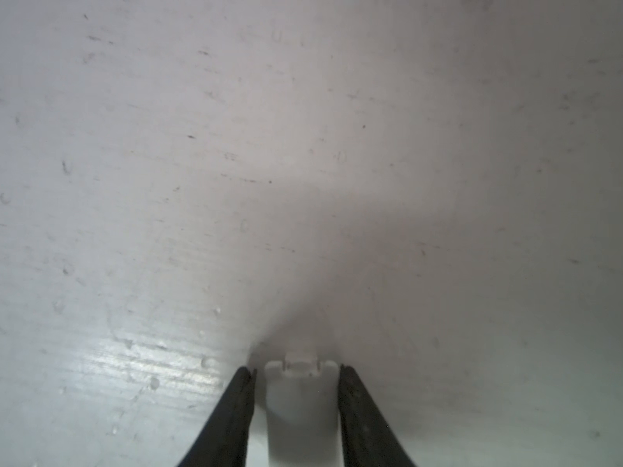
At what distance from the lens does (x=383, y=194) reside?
9.5 cm

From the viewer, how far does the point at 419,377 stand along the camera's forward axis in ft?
0.34

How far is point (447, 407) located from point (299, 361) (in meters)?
0.06

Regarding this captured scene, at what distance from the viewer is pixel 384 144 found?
0.308 feet

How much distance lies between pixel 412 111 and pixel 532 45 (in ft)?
0.16

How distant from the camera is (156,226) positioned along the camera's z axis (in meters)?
0.09

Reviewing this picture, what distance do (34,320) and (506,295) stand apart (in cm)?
17.0

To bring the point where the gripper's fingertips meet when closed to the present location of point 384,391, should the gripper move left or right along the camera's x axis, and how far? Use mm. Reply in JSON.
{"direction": "right", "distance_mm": 34}

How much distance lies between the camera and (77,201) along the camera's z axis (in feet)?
0.28

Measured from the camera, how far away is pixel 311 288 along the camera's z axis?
96 mm

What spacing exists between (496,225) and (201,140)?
10.9 cm

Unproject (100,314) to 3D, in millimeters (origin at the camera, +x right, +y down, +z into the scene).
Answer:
(-75, 27, 89)

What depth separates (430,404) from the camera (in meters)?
0.10

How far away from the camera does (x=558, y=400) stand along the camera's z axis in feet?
0.35

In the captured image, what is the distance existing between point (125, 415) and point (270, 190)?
0.306ft

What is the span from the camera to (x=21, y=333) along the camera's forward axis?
0.09m

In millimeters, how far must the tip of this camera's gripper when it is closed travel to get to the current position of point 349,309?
31

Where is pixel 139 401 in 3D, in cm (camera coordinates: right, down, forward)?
(-6.3, 5.7, 9.3)

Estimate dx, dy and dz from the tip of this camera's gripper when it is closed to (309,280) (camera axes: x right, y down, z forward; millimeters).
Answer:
(6, -33, 1)

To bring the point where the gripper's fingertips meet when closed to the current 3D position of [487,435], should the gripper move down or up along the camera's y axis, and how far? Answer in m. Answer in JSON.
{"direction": "down", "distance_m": 0.024}

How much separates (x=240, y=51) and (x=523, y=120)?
10.2 cm

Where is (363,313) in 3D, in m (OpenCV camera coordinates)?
(0.019, 0.027, 0.099)
